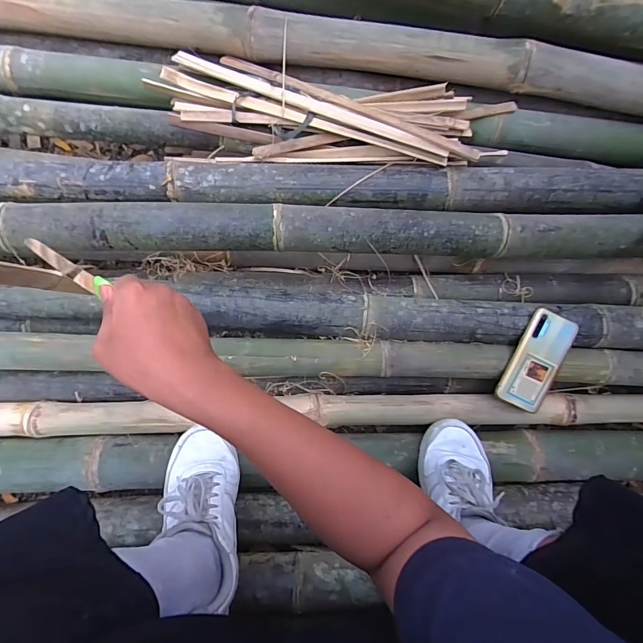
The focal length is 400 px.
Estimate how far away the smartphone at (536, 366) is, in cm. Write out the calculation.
Edges: (559, 315), (513, 406)
Actual size across the view ≈ 16.0 cm
Apparent size = √((559 − 513)² + (406 − 315)²) = 102 px
Distance from the camera = focal length × actual size ÷ apparent size = 400 × 16.0 ÷ 102 = 62.7 cm
